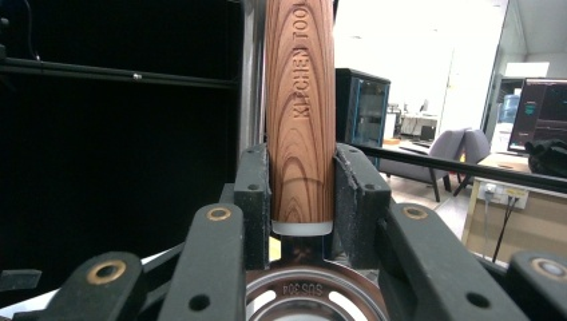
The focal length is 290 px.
Of the wooden-handled kitchen utensil at column 300, row 114 and the spot at pixel column 51, row 265, the shallower in depth is the wooden-handled kitchen utensil at column 300, row 114.
Of the two, the spot at pixel column 471, row 216 and the spot at pixel column 308, row 91, the farther is the spot at pixel column 471, row 216.
From the viewpoint of this photo, the spot at pixel column 190, row 146 is 1267 mm away.
The camera's distance to the spot at pixel column 174, row 30 comes out to 1127 mm.
The distance separating the spot at pixel column 308, row 91 and the spot at pixel column 472, row 109 is roughly 5221 mm.
